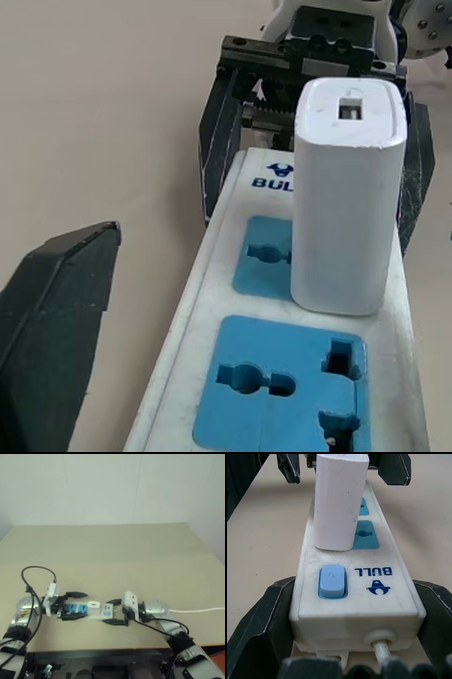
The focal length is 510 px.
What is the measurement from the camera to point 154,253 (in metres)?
0.189

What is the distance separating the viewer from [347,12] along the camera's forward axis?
207mm

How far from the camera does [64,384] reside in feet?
0.252

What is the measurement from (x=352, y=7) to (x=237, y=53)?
0.053 meters

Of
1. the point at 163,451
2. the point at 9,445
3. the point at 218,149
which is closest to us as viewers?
the point at 9,445

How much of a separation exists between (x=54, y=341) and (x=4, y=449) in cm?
1.5

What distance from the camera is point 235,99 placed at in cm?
20.0

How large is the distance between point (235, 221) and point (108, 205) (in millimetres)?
79

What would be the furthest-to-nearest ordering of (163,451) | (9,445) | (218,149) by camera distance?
(218,149) → (163,451) → (9,445)

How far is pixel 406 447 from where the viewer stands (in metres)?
0.094

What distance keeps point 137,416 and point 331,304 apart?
0.159 feet

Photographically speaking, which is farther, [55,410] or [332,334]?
[332,334]

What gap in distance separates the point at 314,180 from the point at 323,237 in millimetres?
14

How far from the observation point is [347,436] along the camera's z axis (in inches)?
3.84

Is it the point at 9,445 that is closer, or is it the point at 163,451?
the point at 9,445

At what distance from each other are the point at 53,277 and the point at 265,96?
0.154 meters

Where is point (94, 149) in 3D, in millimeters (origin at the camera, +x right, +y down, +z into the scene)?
(-63, -37, 242)

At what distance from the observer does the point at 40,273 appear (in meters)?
0.075

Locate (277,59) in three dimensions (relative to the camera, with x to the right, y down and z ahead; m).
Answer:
(0.021, -0.067, 0.199)

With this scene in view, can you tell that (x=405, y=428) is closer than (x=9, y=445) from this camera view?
No

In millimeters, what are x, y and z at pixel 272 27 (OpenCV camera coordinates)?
(21, -89, 222)

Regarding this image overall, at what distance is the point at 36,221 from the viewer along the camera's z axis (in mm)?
198

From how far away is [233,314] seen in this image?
11.9 cm
